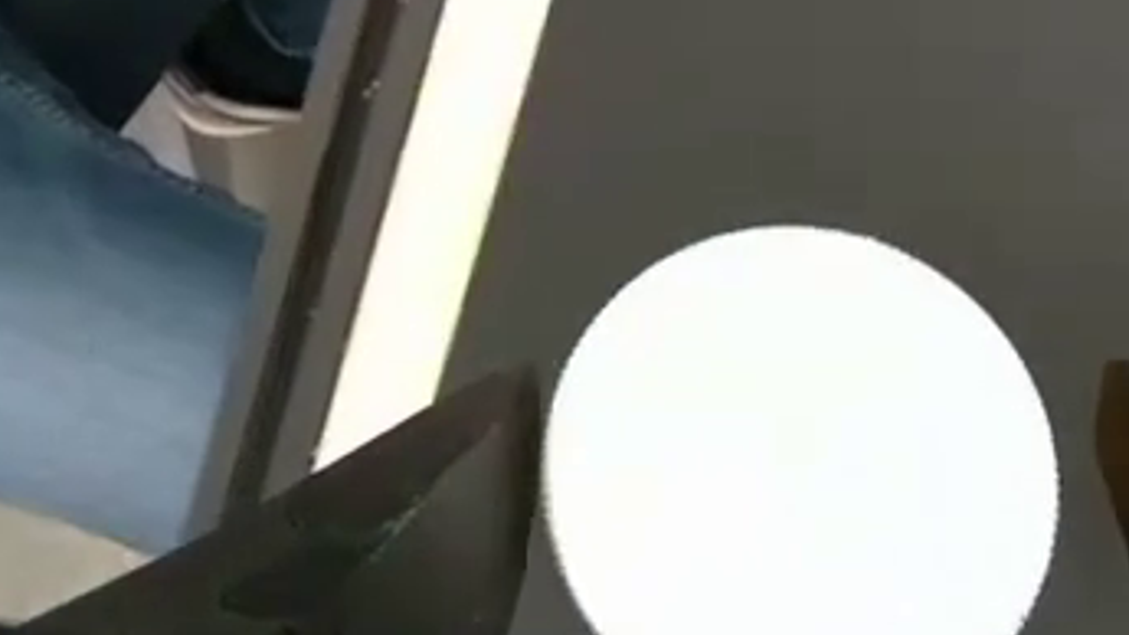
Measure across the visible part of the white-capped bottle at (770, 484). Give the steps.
Actual size ~ 4.5 cm
Opposite edges: (544, 484), (1058, 484)
Apparent size = 1058 - 544 = 514 px
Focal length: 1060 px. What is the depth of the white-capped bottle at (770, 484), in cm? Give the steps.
Distance = focal length * actual size / apparent size = 1060 * 4.5 / 514 = 9.3 cm
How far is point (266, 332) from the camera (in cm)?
18.1
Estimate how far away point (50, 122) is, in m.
0.297
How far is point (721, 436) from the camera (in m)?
0.095
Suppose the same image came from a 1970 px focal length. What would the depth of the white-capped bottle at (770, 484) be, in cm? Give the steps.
Distance = focal length * actual size / apparent size = 1970 * 4.5 / 514 = 17.2 cm
